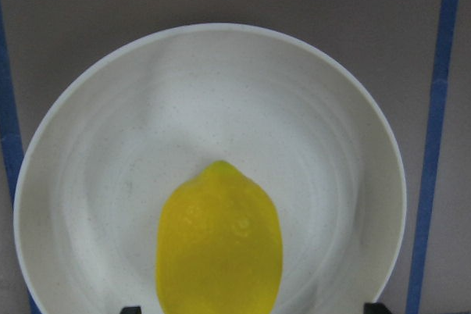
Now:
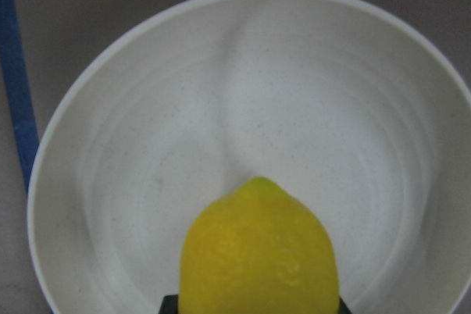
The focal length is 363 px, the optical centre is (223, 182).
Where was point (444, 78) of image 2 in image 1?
[358, 95]
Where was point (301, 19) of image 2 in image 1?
[243, 49]
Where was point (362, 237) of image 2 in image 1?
[306, 230]
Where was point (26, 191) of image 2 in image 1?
[10, 196]
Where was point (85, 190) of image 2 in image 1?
[64, 192]
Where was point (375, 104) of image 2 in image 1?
[308, 116]
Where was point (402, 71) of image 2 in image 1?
[327, 90]
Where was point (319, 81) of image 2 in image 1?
[261, 98]
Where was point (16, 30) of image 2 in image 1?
[5, 56]
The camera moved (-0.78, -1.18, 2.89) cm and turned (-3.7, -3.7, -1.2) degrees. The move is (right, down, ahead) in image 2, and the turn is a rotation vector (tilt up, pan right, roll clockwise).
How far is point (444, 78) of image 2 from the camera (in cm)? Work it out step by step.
Same point in image 1: (358, 95)
Lens distortion: small
Corrected for the turn = (358, 95) rotated by (3.7, 3.7, 1.2) degrees = (390, 70)
Parallax in x = 390 − 444 = -54 px
Pixels from centre = 390 − 223 = 167 px
Depth = (focal length × move right − pixels from centre × move ahead) / parallax = (363 × (-0.78) − 167 × 2.89) / (-54) = (-283.14 − 482.63) / (-54) = -765.77 / (-54) = 14.2 cm
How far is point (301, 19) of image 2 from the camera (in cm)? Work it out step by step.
Same point in image 1: (243, 49)
Lens distortion: small
Corrected for the turn = (243, 49) rotated by (3.7, 3.7, 1.2) degrees = (271, 22)
Parallax in x = 271 − 301 = -30 px
Pixels from centre = 271 − 223 = 48 px
Depth = (focal length × move right − pixels from centre × move ahead) / parallax = (363 × (-0.78) − 48 × 2.89) / (-30) = (-283.14 − 138.72) / (-30) = -421.86 / (-30) = 14.1 cm
